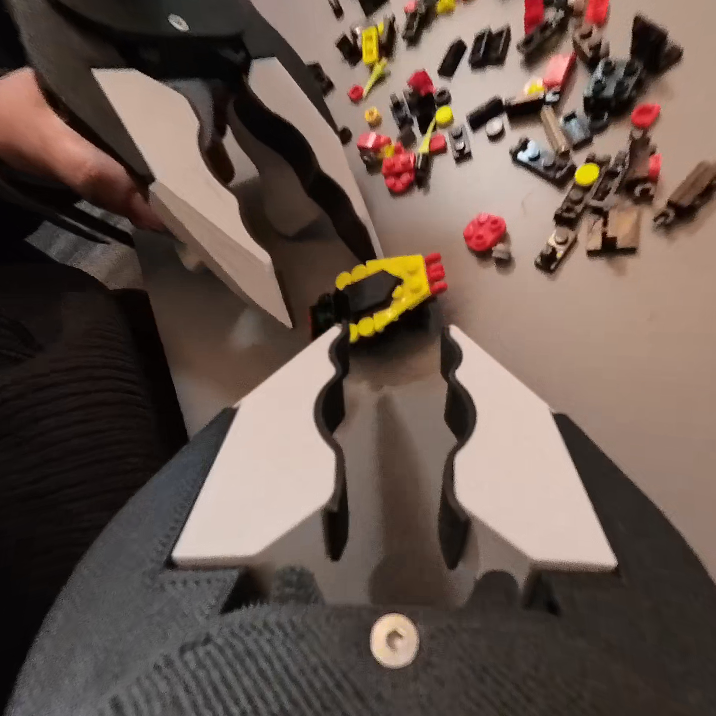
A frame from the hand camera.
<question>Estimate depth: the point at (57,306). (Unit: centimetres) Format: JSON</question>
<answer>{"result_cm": 23.7}</answer>
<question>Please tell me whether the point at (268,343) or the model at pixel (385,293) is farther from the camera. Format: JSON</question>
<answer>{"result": "point at (268,343)"}</answer>
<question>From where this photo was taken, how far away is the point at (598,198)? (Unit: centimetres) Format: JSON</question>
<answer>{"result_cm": 13.8}</answer>
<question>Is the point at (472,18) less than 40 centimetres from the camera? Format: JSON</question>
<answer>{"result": true}</answer>
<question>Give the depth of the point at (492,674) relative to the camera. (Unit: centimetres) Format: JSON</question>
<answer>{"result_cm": 4.5}</answer>
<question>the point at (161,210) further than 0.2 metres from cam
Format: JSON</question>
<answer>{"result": false}</answer>
